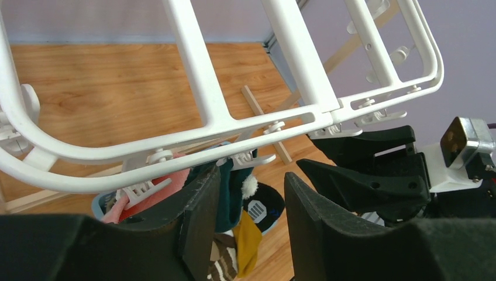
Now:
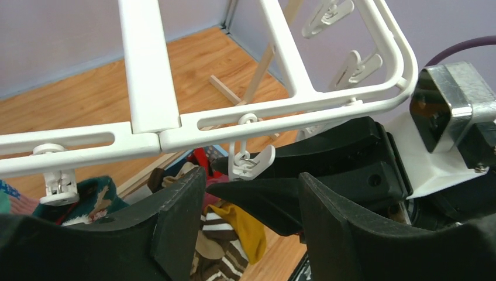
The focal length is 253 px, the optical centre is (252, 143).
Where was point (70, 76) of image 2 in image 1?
[117, 44]
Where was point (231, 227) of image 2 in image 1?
[232, 234]
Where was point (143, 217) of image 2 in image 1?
on the gripper
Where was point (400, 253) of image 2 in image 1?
on the gripper
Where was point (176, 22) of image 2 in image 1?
[227, 27]
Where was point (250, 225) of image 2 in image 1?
[248, 238]
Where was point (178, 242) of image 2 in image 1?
on the gripper
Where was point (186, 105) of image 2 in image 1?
hidden
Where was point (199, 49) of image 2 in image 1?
[240, 58]
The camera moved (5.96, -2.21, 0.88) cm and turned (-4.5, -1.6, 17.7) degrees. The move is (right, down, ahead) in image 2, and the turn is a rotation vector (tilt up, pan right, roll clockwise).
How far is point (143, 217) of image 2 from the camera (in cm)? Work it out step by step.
Same point in image 1: it moves with the camera, so can't triangulate
Estimated depth ≈ 7.6 cm
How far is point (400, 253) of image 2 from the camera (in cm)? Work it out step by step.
Same point in image 1: it moves with the camera, so can't triangulate
Estimated depth ≈ 4.8 cm
